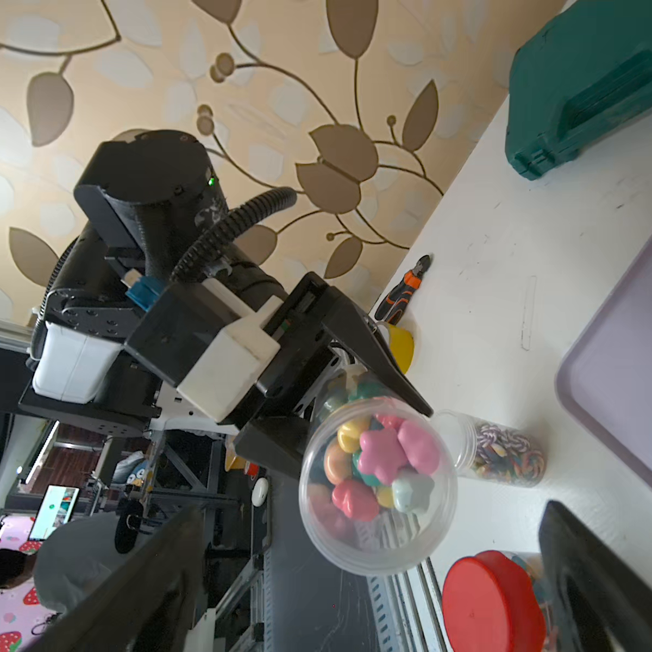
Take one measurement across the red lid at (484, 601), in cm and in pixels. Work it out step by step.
Real size ~ 6.7 cm
Opposite edges: (442, 601), (535, 601)
Apparent size = 535 - 442 = 93 px
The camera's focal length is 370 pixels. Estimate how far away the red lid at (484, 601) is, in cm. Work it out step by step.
Depth = focal length * real size / apparent size = 370 * 6.7 / 93 = 26.7 cm
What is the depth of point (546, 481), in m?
0.366
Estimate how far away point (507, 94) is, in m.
0.662
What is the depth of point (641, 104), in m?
0.374
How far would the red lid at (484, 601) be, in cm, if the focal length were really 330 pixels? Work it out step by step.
Depth = focal length * real size / apparent size = 330 * 6.7 / 93 = 23.8 cm
